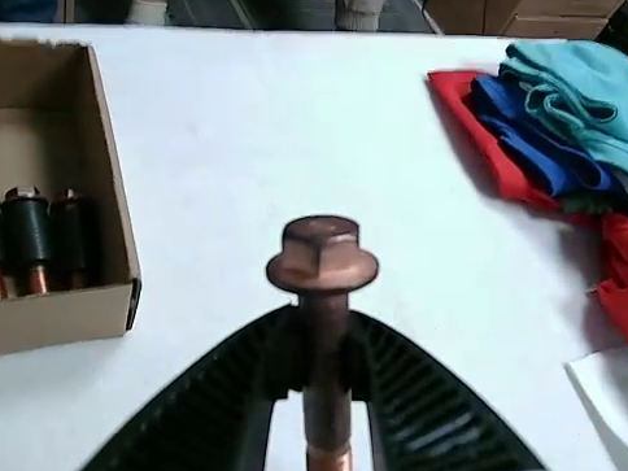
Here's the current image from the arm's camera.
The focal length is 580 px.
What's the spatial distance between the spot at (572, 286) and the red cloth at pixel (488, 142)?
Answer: Looks like 125 mm.
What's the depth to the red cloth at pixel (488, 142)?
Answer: The depth is 446 mm.
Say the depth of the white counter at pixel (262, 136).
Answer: It's roughly 412 mm from the lens.
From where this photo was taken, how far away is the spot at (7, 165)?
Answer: It's 336 mm away.
